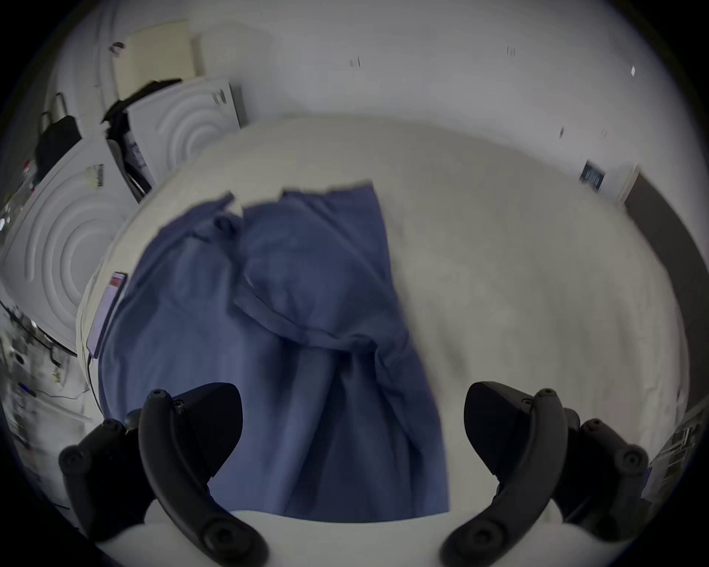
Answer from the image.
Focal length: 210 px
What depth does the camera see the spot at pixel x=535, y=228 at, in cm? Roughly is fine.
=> 18 cm
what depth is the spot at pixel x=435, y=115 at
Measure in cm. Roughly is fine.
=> 40 cm
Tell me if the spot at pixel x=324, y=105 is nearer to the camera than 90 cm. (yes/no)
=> yes
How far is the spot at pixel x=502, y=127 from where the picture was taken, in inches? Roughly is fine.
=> 14 in
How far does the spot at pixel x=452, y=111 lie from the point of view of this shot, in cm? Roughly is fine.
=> 38 cm
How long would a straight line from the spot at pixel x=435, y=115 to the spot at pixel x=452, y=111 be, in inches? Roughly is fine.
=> 2 in
